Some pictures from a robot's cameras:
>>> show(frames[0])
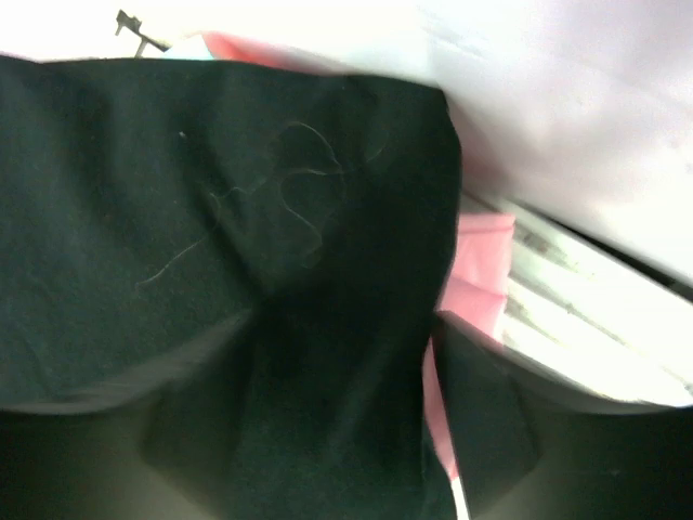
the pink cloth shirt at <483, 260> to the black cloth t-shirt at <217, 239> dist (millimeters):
126
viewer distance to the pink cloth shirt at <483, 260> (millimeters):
208
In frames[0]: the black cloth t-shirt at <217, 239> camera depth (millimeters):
159
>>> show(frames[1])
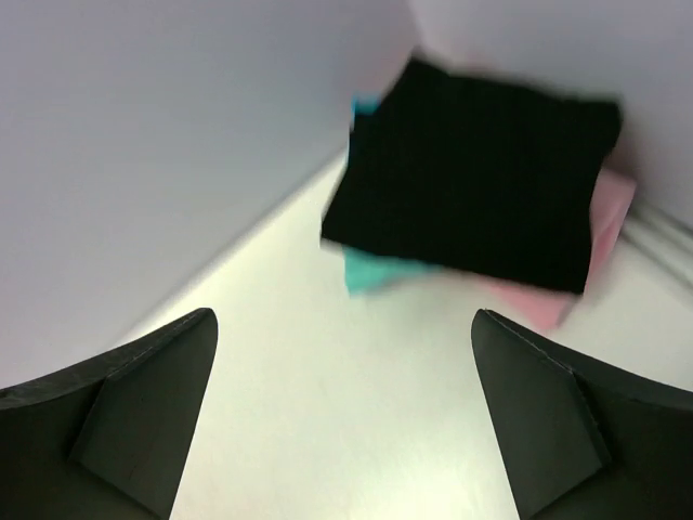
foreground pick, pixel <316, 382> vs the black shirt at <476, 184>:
black shirt at <476, 184>
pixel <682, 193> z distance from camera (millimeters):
383
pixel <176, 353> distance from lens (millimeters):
116
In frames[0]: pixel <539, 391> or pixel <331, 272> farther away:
pixel <331, 272>
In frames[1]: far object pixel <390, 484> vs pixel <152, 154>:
pixel <152, 154>
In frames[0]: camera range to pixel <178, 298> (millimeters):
153
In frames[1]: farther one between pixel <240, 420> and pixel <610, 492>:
pixel <240, 420>
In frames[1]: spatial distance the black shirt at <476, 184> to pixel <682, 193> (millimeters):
181
